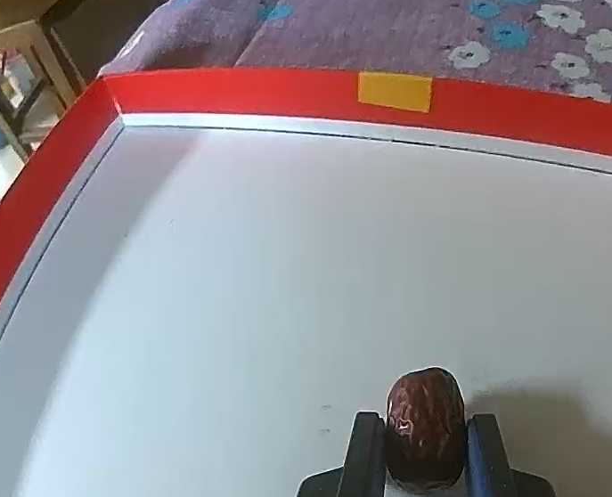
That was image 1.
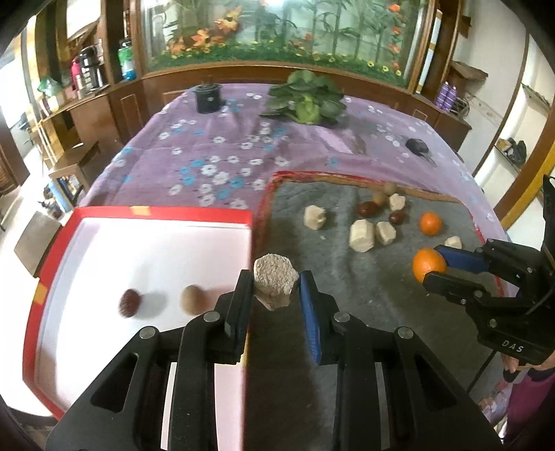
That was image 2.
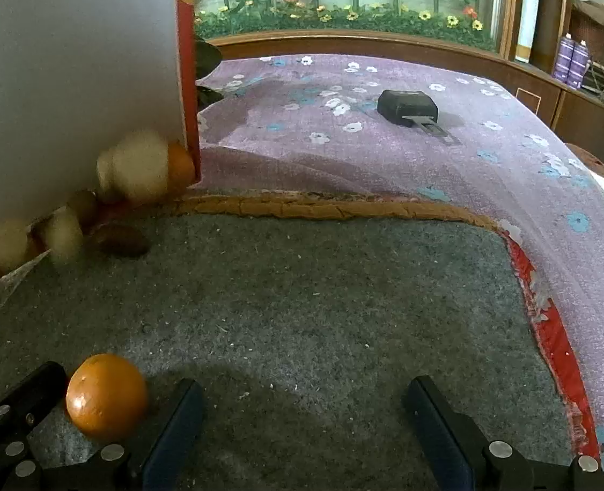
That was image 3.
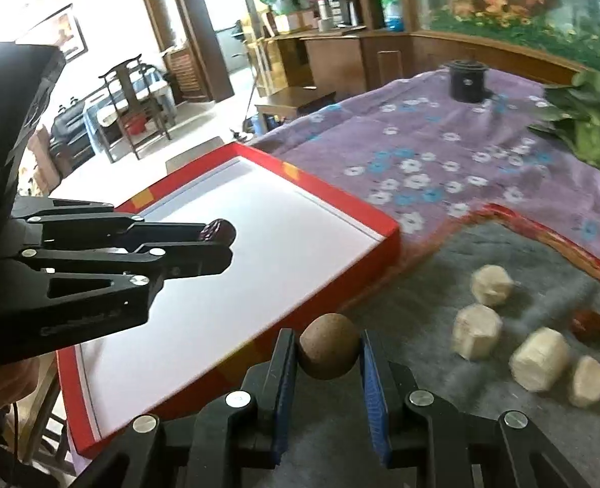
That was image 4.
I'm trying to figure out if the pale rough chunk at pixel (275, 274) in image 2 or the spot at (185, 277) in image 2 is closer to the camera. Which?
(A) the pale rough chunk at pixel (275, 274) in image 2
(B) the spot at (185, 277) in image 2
A
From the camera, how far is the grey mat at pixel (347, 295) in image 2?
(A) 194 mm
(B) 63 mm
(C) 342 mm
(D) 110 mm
A
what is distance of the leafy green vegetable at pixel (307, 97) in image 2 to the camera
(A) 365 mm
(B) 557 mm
A
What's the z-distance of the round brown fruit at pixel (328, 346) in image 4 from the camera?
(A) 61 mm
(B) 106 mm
B
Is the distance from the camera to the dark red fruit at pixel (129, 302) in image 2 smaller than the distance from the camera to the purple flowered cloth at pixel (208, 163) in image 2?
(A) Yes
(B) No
A
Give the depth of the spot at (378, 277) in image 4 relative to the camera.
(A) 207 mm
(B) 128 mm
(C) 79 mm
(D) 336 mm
A
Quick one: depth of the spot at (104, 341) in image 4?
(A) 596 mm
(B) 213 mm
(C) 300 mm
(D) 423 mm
B
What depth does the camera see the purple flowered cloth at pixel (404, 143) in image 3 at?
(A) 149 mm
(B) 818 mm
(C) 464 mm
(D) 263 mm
D
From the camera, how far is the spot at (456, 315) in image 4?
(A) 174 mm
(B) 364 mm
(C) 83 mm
A
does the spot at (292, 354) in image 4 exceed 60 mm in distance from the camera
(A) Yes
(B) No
A
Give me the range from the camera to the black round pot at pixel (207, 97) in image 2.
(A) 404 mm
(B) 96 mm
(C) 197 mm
A
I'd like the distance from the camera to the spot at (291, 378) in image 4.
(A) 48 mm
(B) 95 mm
B
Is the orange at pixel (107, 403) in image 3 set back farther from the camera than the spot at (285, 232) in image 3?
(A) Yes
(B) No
B
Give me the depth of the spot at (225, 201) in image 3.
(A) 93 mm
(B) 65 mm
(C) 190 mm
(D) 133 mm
C
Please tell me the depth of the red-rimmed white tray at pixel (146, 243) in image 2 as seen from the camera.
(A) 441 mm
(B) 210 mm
B
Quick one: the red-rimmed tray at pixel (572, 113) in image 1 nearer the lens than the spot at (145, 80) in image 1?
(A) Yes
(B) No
A
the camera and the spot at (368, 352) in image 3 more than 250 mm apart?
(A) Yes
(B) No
B
